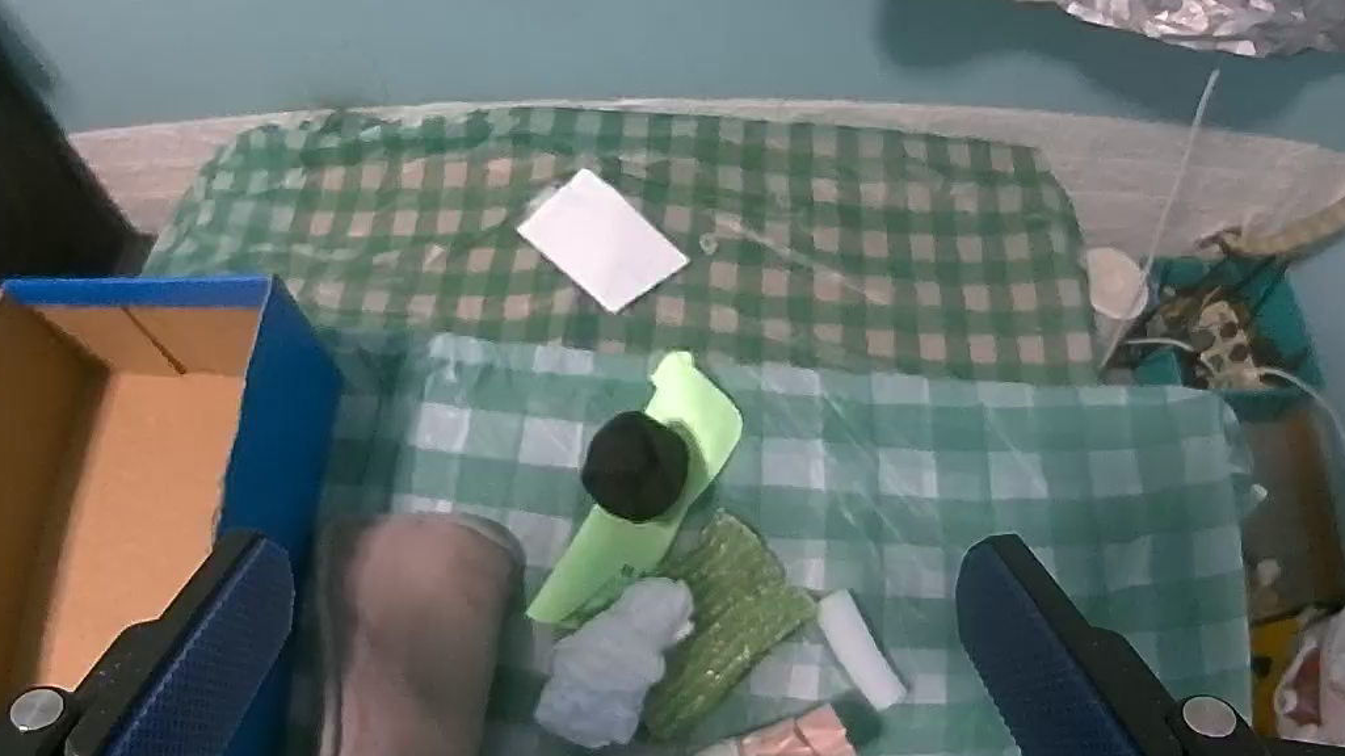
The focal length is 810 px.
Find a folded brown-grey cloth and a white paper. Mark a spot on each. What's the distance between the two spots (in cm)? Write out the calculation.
Folded brown-grey cloth: pixel (408, 687), depth ≈ 34.7 cm
White paper: pixel (605, 240), depth ≈ 91.8 cm
Difference across the image ≈ 27.3 cm
Depth difference = 91.8 - 34.7 = 57.1 cm
Total distance = sqrt(difference across the image^2 + depth difference^2) = sqrt(27.3^2 + 57.1^2) = 63.3 cm
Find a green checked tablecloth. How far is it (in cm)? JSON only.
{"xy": [986, 490], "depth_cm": 41.9}
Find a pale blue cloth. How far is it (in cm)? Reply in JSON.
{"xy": [618, 660], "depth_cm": 33.9}
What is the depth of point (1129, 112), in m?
0.895
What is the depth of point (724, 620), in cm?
38.1
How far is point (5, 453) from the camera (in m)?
0.410
